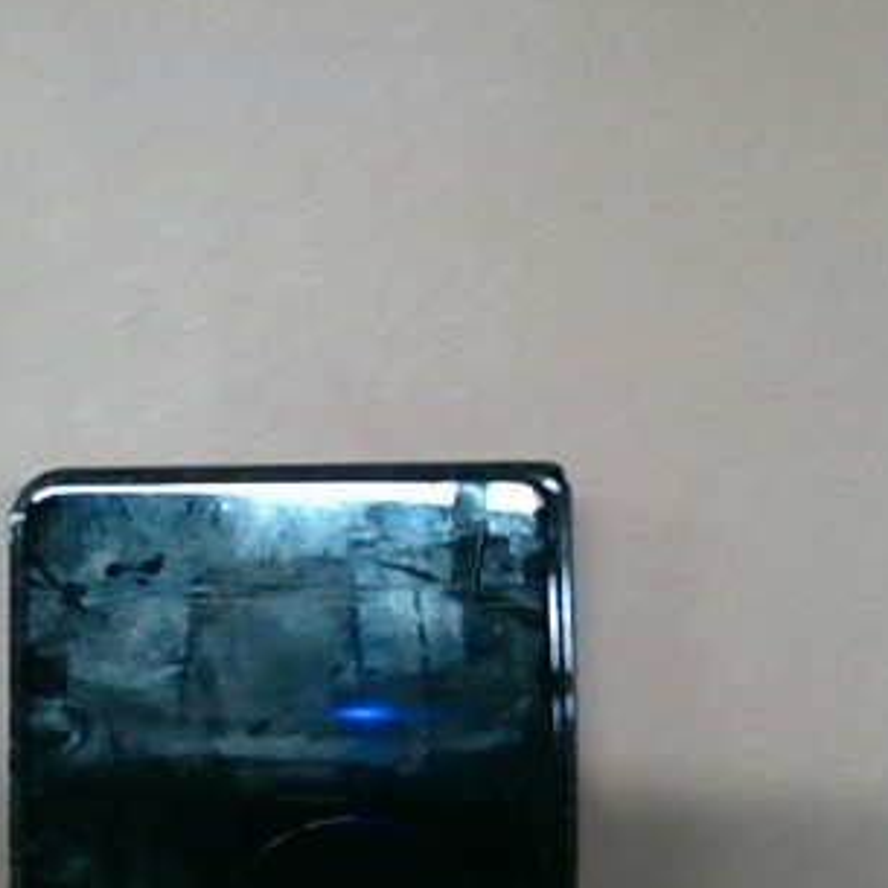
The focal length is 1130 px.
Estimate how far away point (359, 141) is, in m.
0.159
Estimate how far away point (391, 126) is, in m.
0.159
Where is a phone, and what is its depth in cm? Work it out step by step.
Location: (295, 691)
Edge pixels: (13, 876), (575, 876)
Span in pixels = 575 - 13 = 562 px
True span ≈ 7.4 cm
Depth = focal length * true span / span in pixels = 1130 * 7.4 / 562 = 14.9 cm
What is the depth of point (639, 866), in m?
0.157
